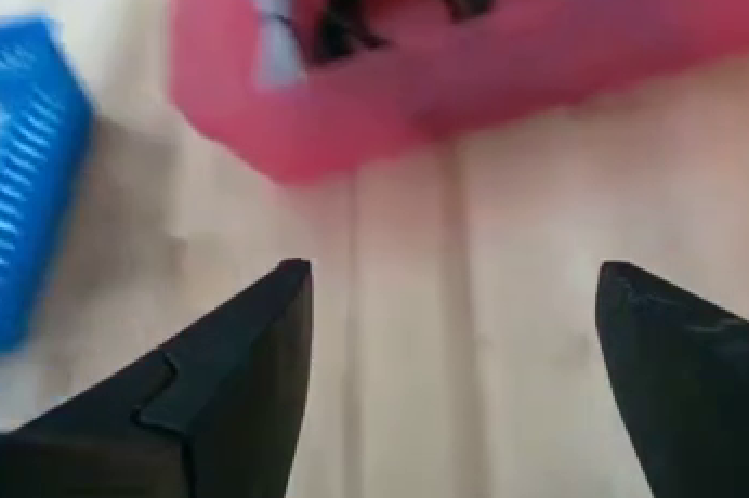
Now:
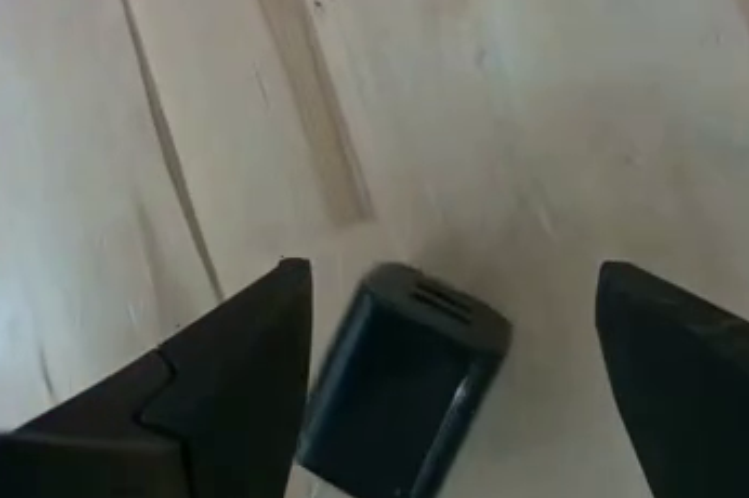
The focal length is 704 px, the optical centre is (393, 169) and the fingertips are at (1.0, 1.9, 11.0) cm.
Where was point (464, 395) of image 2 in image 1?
out of view
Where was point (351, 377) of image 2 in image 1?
out of view
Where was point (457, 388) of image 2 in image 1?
out of view
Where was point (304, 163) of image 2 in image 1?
[447, 449]
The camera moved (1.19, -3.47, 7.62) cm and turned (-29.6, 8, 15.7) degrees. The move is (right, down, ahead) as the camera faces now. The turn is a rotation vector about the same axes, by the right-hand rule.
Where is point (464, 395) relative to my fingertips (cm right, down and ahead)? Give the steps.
In image 1: out of view, so can't triangulate
Depth by eye ≈ 13.1 cm
Right of the camera = (x - centre x) * depth / focal length = (464 - 393) * 13.1 / 704 = 1.3 cm
Down from the camera = (y - centre y) * depth / focal length = (395 - 169) * 13.1 / 704 = 4.2 cm
Offset = (right, down, depth) - fingertips = (1.3, 4.2, 13.1) - (1.0, 1.9, 11.0) = (0.3, 2.3, 2.1) cm
If I closed now, would that point be between the fingertips? no
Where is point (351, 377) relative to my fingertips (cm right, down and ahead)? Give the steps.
In image 1: out of view, so can't triangulate
Depth by eye ≈ 13.5 cm
Right of the camera = (x - centre x) * depth / focal length = (351 - 393) * 13.5 / 704 = -0.8 cm
Down from the camera = (y - centre y) * depth / focal length = (377 - 169) * 13.5 / 704 = 4.0 cm
Offset = (right, down, depth) - fingertips = (-0.8, 4.0, 13.5) - (1.0, 1.9, 11.0) = (-1.8, 2.1, 2.5) cm
If I closed now, would that point be between the fingertips? no
